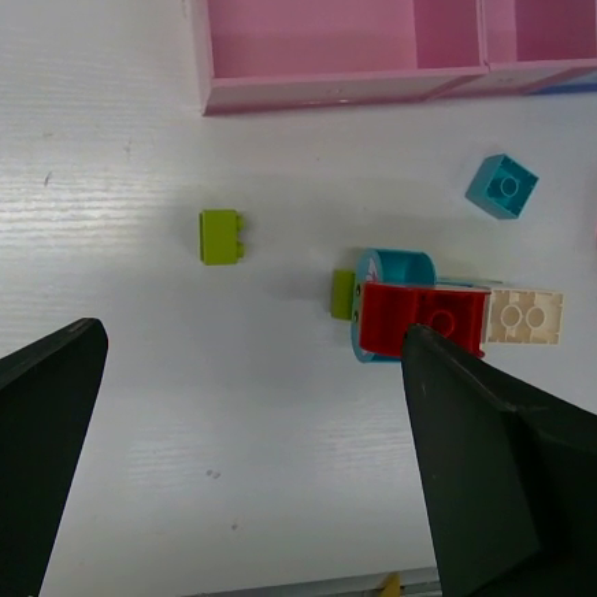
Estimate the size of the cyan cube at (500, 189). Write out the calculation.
Physical size ≈ 3.7 cm
Edge pixels: (487, 212), (517, 163)
Apparent size = √((517 − 487)² + (212 − 163)²) = 57 px
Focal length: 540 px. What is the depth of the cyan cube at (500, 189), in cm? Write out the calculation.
Depth = focal length × physical size / apparent size = 540 × 3.7 / 57 = 35.1 cm
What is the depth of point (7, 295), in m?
0.317
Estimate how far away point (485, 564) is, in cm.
9.1
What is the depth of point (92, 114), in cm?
31.8
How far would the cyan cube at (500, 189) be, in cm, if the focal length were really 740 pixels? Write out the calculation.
Depth = focal length × physical size / apparent size = 740 × 3.7 / 57 = 48.0 cm
